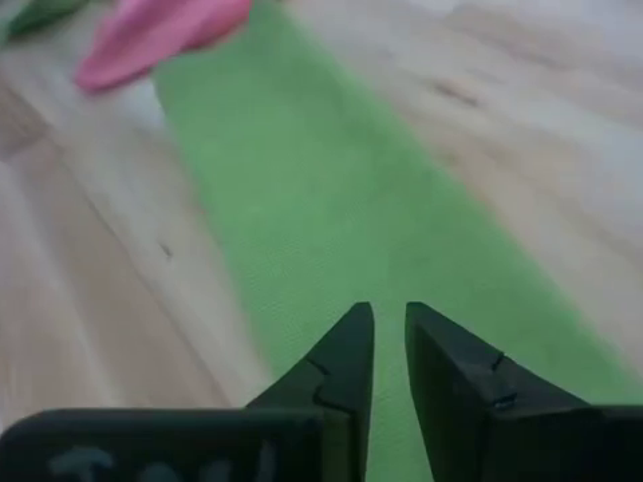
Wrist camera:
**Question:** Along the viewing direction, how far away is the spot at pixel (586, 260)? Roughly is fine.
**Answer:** About 16 cm

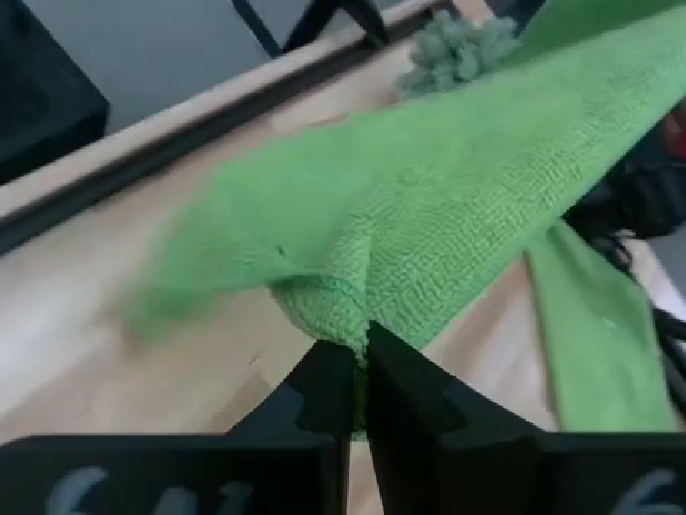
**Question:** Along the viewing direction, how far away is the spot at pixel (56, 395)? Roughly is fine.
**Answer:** About 32 cm

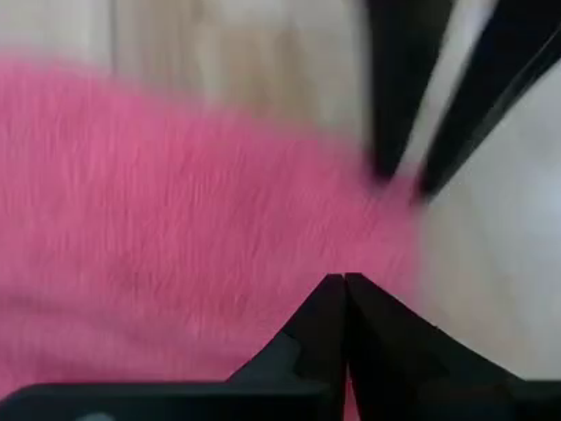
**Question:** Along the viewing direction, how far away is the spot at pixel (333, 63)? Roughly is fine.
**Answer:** About 20 cm

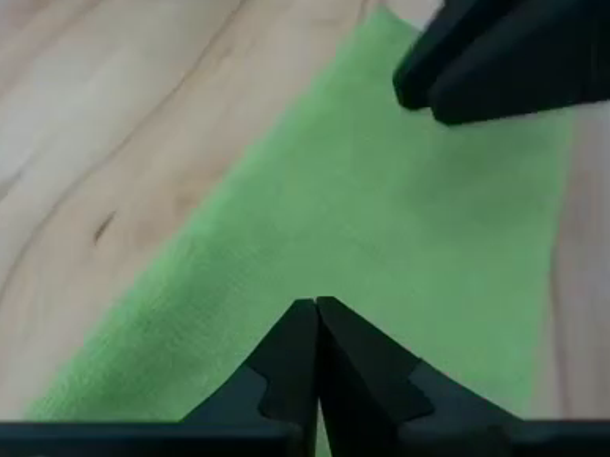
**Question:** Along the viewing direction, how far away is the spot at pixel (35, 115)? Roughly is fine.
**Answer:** About 18 cm

